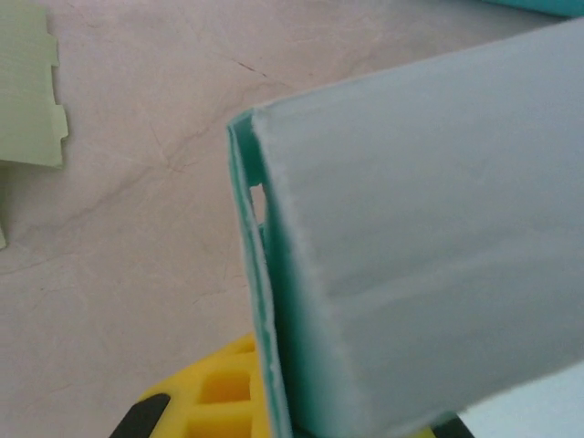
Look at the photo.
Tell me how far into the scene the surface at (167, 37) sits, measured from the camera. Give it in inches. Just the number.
8
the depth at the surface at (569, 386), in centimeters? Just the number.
15
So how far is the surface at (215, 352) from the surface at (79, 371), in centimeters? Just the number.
6
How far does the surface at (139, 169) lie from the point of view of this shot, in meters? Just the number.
0.18
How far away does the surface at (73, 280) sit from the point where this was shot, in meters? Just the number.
0.16
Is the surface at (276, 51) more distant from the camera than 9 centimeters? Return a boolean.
true
